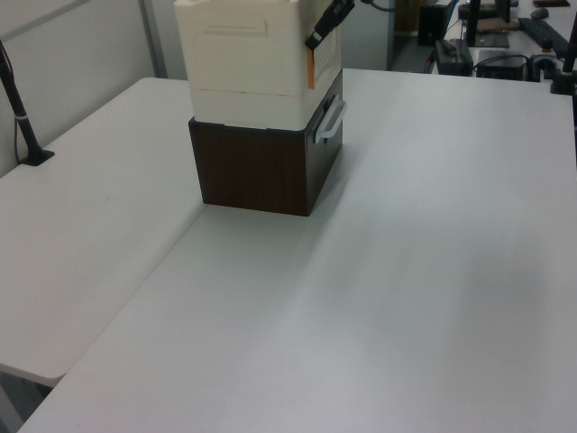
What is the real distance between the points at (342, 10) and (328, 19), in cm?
3.0
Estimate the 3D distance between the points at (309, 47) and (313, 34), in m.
0.027
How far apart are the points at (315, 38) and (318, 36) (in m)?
0.008
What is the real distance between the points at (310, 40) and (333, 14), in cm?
8.1
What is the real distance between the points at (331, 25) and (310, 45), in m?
0.069
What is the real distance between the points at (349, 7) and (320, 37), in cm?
7.3
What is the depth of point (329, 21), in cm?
96.4
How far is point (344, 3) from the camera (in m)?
0.960
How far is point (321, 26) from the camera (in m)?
0.986
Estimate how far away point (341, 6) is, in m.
0.954
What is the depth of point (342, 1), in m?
0.959
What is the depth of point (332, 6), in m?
0.944
